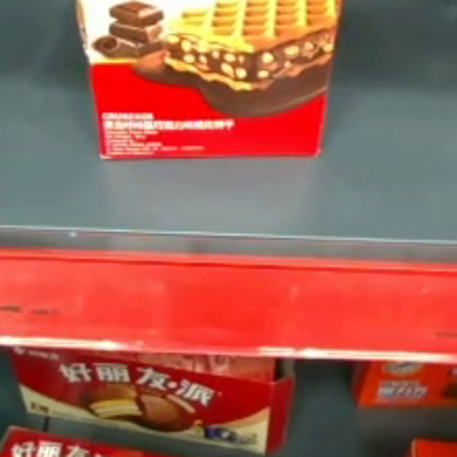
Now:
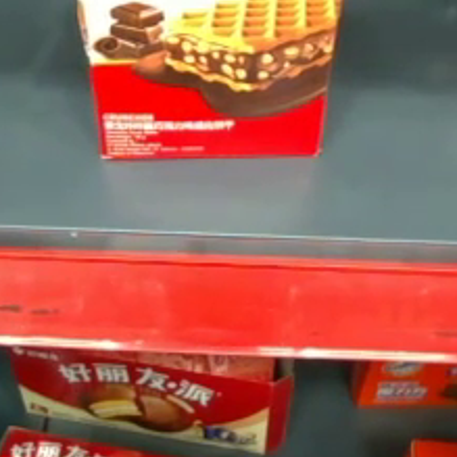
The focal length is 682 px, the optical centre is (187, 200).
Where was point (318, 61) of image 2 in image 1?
[318, 60]
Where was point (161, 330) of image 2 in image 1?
[161, 330]
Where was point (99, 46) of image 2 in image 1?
[98, 46]
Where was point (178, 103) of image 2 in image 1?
[178, 102]
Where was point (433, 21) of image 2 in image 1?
[433, 20]
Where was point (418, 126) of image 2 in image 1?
[419, 125]
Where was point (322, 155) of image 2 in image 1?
[322, 155]
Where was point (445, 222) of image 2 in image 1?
[446, 221]
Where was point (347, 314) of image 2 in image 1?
[347, 314]
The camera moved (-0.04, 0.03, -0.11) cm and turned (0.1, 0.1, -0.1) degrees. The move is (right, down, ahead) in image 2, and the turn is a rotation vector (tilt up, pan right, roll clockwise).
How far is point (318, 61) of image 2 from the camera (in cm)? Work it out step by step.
Match in image 1: (318, 60)
Lens distortion: small
Without the rotation = (318, 60) rotated by (-0.1, -0.1, 0.1) degrees = (317, 62)
Shift in x = 317 - 318 = -1 px, too small to triangulate
Estimated depth: about 25.6 cm
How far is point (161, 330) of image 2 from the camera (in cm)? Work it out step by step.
Match in image 1: (161, 330)
Lens distortion: small
Without the rotation = (161, 330) rotated by (-0.1, -0.1, 0.1) degrees = (160, 331)
Shift in x = 160 - 161 = -1 px, too small to triangulate
Estimated depth: about 25.8 cm
